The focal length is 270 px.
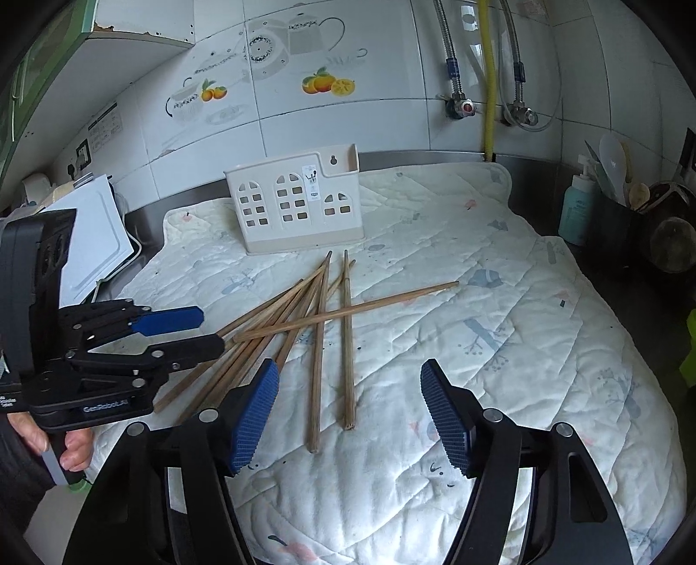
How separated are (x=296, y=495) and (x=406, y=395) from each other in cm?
10.4

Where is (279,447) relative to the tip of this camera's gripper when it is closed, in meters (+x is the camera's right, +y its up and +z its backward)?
(-0.047, -0.067, -0.029)

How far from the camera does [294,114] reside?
0.43 m

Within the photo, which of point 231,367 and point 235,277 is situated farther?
point 235,277

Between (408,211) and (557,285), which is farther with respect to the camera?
(408,211)

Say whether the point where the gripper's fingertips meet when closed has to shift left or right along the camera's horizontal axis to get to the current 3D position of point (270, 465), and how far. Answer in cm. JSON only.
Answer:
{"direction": "left", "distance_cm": 5.2}

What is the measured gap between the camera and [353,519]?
0.11 m

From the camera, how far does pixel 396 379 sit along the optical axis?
7.69 inches

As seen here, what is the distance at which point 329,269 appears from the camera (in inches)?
13.35

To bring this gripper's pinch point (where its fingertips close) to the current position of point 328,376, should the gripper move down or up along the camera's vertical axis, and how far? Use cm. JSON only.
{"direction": "down", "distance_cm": 2.8}

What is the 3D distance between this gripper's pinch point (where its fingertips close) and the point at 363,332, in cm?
11.3

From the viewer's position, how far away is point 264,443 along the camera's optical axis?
16.1 centimetres

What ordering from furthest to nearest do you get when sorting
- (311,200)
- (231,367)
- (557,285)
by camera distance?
1. (311,200)
2. (557,285)
3. (231,367)

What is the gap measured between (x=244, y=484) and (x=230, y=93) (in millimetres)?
631

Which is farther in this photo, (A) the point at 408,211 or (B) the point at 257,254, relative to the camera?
(A) the point at 408,211

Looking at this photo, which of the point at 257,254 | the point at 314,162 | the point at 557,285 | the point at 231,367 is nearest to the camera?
the point at 231,367

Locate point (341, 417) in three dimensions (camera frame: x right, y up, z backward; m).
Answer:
(-0.004, -0.086, -0.176)

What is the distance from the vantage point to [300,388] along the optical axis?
19.9 centimetres

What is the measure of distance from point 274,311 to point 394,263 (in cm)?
15.9

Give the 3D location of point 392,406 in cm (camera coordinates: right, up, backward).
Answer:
(3.2, -7.8, -17.7)

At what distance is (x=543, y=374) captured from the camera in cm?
16.7

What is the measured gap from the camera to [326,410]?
0.598 ft

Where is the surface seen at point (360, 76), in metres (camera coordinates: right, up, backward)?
(0.025, 0.414, -0.379)

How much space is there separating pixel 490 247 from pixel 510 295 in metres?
0.12

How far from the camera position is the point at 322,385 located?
0.654 feet

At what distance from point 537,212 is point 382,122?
0.38m

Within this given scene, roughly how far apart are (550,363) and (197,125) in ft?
2.36
